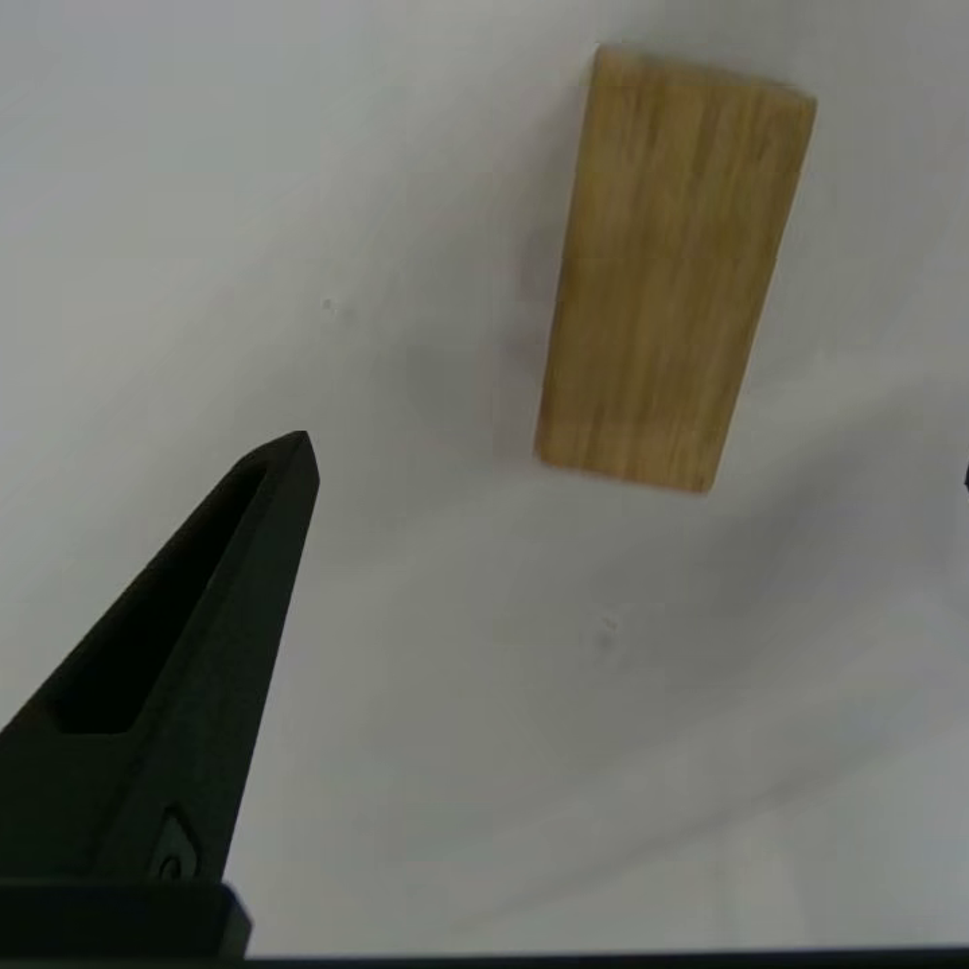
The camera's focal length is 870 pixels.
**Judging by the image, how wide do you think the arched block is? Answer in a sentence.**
I'd estimate 2.9 centimetres.

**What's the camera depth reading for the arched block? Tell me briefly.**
About 12.2 centimetres from the camera.

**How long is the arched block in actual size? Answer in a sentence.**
That's around 6.0 centimetres.

